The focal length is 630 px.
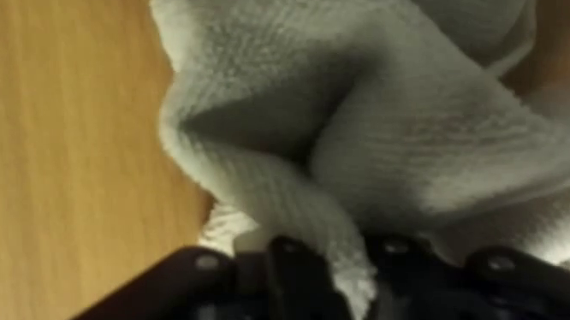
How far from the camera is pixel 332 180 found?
0.15m

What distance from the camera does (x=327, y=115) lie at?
0.489 ft

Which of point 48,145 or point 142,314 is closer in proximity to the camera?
point 142,314

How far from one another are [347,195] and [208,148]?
0.03 meters

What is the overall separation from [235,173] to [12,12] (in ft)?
0.24

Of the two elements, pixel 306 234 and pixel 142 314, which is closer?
pixel 142 314

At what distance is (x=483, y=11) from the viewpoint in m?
0.15

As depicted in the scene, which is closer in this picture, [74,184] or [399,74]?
[399,74]

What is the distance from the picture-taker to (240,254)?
135 millimetres

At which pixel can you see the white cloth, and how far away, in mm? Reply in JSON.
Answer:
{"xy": [409, 110], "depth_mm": 136}

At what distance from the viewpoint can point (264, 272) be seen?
126 millimetres

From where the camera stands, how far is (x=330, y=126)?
0.15 meters

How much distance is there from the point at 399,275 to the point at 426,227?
2.9 cm

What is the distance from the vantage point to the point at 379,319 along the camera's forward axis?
0.13 metres

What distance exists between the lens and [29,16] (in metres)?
0.15

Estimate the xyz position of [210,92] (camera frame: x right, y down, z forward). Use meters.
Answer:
(-0.016, -0.015, 0.136)

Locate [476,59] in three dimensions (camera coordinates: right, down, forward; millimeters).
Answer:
(45, -24, 159)

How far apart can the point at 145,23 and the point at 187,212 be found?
0.06 meters
